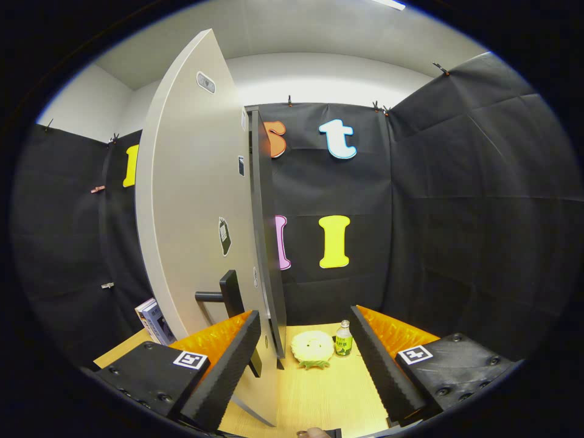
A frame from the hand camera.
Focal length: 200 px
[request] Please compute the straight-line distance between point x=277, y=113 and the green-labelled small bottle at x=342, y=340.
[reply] Close to 1223 mm.
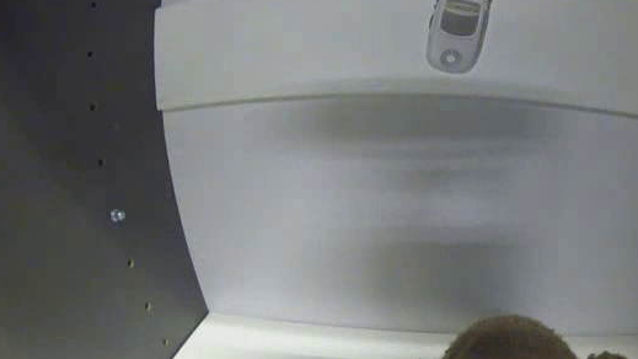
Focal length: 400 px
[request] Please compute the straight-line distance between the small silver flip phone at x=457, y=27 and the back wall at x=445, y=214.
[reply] Close to 104 mm.
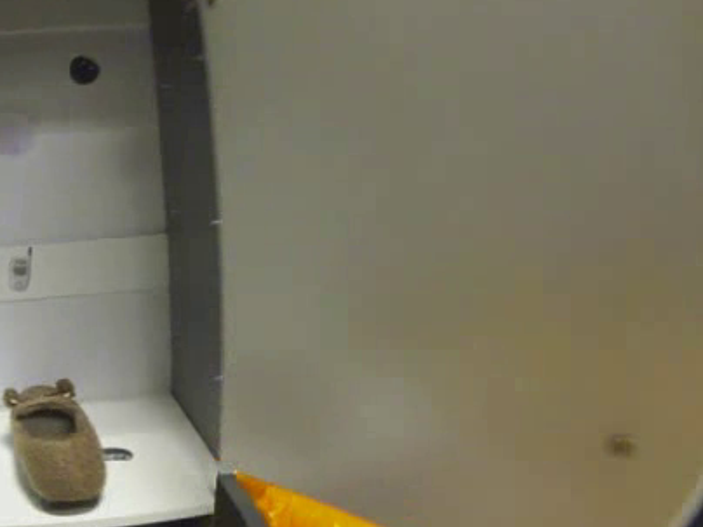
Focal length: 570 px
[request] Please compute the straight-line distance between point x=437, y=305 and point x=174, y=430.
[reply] Close to 428 mm.
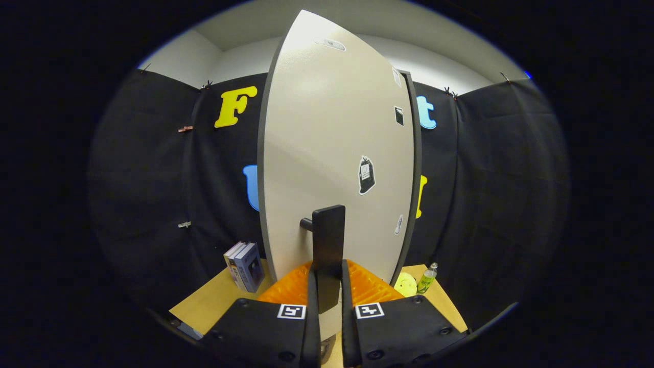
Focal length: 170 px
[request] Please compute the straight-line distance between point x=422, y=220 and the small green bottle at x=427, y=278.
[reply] Close to 516 mm.
